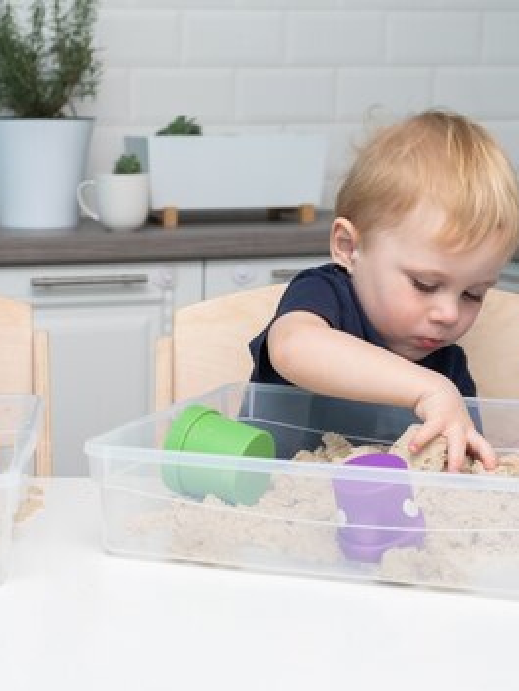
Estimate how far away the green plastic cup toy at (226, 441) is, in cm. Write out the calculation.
Edge pixels: (163, 448), (276, 448)
Physical span ≈ 8.6 cm
Span in the image = 276 − 163 = 113 px
Focal length ≈ 1390 px
Depth = focal length × physical span ÷ span in the image = 1390 × 8.6 ÷ 113 = 105.8 cm
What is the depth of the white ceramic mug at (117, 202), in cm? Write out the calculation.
Edge pixels: (76, 201), (149, 201)
Physical span ≈ 14.6 cm
Span in the image = 149 − 76 = 73 px
Depth = focal length × physical span ÷ span in the image = 1390 × 14.6 ÷ 73 = 278.0 cm
